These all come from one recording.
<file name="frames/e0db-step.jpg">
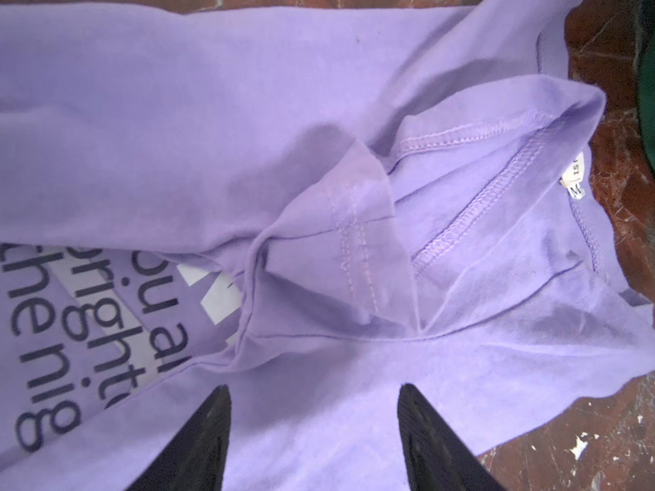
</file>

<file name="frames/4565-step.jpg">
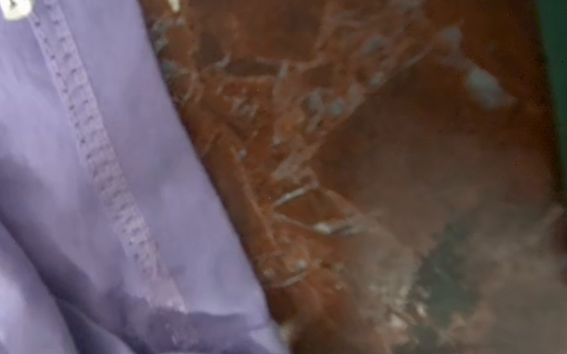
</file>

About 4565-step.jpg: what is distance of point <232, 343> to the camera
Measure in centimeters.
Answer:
9.6
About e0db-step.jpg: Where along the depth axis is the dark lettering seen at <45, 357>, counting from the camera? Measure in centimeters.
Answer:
9.9
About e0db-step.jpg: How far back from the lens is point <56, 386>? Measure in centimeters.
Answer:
9.9
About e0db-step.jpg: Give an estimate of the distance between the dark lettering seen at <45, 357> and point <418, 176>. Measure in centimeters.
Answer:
16.0
